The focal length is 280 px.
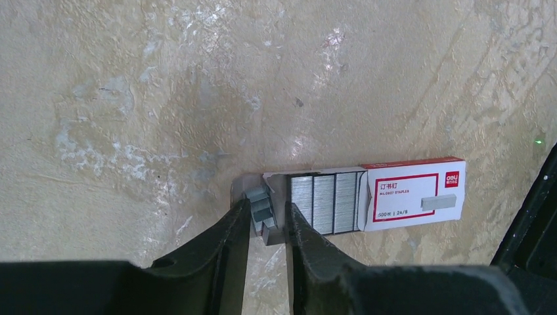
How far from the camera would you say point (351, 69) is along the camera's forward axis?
0.153 meters

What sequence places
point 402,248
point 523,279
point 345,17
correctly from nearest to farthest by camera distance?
point 345,17 < point 402,248 < point 523,279

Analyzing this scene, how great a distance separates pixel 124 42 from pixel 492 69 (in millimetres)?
209

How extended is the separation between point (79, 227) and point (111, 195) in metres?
0.022

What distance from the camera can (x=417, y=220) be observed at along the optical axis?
172 millimetres

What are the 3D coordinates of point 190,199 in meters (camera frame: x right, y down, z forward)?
(-0.048, 0.021, 0.147)

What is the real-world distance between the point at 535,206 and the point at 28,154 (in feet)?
1.040

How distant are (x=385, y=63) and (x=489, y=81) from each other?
7.7 centimetres

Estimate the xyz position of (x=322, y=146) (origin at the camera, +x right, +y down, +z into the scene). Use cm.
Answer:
(2.2, -0.8, 15.9)

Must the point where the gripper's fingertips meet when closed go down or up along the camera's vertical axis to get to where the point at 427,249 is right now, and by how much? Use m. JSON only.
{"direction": "down", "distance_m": 0.038}

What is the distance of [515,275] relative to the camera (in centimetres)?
22.0

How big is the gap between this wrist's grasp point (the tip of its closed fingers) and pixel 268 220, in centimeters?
1.2

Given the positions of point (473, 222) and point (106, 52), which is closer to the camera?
point (106, 52)

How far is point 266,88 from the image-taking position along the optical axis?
0.144 metres

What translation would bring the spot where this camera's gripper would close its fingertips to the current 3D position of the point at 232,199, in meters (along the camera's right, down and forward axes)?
(-0.019, -0.003, 0.005)

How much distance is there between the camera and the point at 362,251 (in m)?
0.182

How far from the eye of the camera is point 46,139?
12.5cm

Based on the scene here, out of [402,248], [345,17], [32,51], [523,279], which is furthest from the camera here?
[523,279]

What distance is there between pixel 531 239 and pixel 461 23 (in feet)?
0.552

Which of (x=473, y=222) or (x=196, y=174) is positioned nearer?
(x=196, y=174)

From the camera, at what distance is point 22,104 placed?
0.394 ft

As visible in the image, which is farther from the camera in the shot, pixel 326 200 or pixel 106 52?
pixel 326 200

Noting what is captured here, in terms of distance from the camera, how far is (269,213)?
0.509 feet

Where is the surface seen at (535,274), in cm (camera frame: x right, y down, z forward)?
(19.3, 8.8, 21.3)

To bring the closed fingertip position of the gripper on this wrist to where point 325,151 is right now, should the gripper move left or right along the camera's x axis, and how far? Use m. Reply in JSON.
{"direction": "right", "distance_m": 0.032}

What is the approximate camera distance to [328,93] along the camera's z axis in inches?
6.01

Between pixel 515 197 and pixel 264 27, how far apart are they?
0.709 feet
